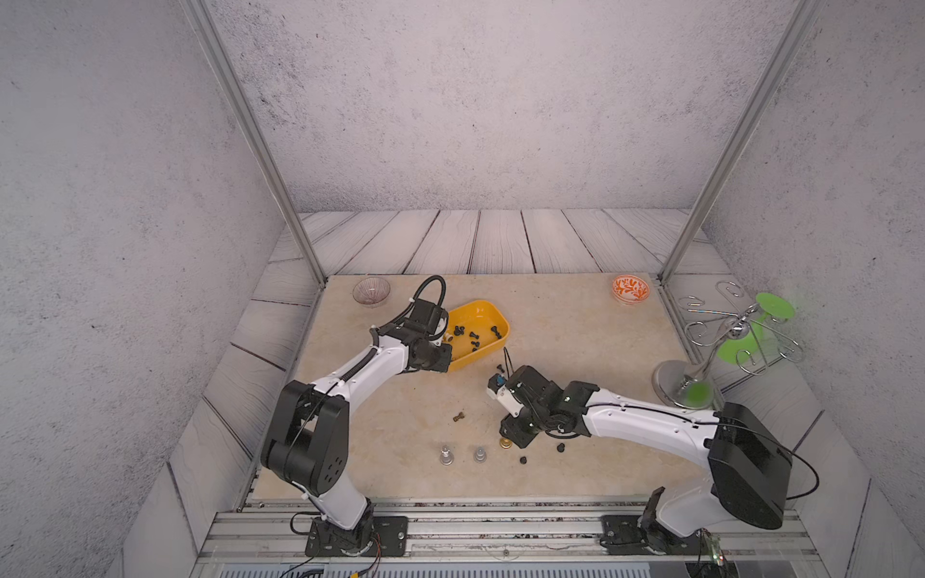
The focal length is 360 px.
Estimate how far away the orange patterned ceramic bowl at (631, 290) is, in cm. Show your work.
Real span ≈ 11.3 cm
Edges: (612, 290), (650, 290)
Span in pixels = 650 - 612 = 38 px
Distance = focal length * real span / span in pixels = 360 * 11.3 / 38 = 107.1 cm
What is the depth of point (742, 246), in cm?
92.4
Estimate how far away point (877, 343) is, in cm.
61.2
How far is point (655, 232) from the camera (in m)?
1.152
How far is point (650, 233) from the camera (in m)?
1.150
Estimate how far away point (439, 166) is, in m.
0.980
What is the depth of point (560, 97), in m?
0.852
